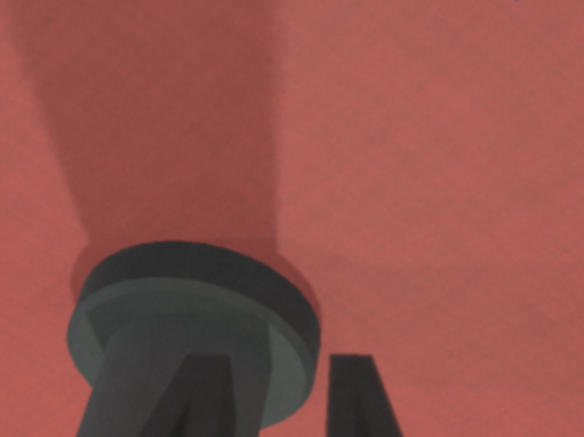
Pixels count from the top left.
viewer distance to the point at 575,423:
42.8 centimetres
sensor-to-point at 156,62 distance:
33.5 centimetres
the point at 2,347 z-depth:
44.8 centimetres
